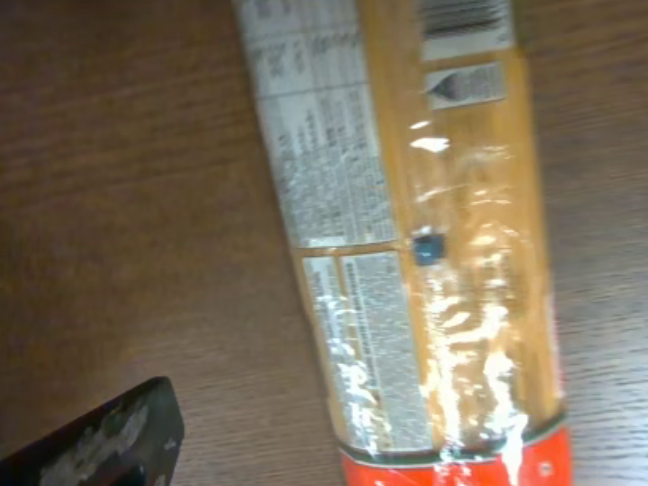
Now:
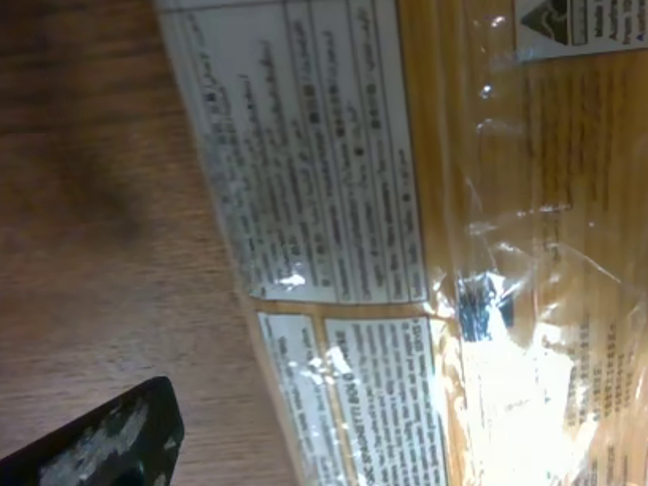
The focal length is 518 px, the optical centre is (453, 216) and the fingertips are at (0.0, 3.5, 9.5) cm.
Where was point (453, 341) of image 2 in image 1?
[412, 265]
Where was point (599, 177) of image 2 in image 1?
[482, 168]
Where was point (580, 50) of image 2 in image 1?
[462, 102]
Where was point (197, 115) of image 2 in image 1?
[274, 147]
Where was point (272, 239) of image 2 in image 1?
[312, 211]
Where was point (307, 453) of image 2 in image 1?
[331, 352]
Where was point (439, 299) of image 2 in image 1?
[402, 239]
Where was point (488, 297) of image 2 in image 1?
[430, 238]
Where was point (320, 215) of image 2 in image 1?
[336, 195]
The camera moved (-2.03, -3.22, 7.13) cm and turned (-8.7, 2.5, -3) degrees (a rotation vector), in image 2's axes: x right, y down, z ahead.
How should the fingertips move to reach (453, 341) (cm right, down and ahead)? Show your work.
In image 1: (412, 265)
Lens distortion: small
Corrected for the turn = (412, 265) rotated by (8.7, -2.5, 3) degrees = (389, 183)
Shift in y = 183 - 341 = -158 px
Pixels from centre = 183 - 216 = -33 px
Depth = (focal length * move down - pixels from centre * move ahead) / shift = (518 * (-3.22) - (-33) * 7.13) / (-158) = (-1667.96 - (-235.29)) / (-158) = -1432.67 / (-158) = 9.1 cm
Right of the camera = (x - centre x) * depth / focal length = (453 - 453) * 9.1 / 518 = 0.0 cm
Down from the camera = (y - centre y) * depth / focal length = (341 - 216) * 9.1 / 518 = 2.2 cm
From the fingertips = (right, down, depth) - fingertips = (0.0, 2.2, 9.1) - (0.0, 3.5, 9.5) = (0.0, -1.3, -0.4) cm
Between the fingers? maybe
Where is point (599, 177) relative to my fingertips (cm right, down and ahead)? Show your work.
In image 1: (482, 168)
Lens distortion: small
Corrected for the turn = (482, 168) rotated by (8.7, -2.5, 3) degrees = (464, 88)
Shift in x = 464 - 599 = -135 px
Pixels from centre = 464 - 453 = 11 px
Depth = (focal length * move right - pixels from centre * move ahead) / shift = (518 * (-2.03) - 11 * 7.13) / (-135) = (-1051.54 - 78.43) / (-135) = -1129.97 / (-135) = 8.4 cm
Right of the camera = (x - centre x) * depth / focal length = (599 - 453) * 8.4 / 518 = 2.4 cm
Down from the camera = (y - centre y) * depth / focal length = (177 - 216) * 8.4 / 518 = -0.6 cm
From the fingertips = (right, down, depth) - fingertips = (2.4, -0.6, 8.4) - (0.0, 3.5, 9.5) = (2.4, -4.1, -1.1) cm
Between the fingers? no
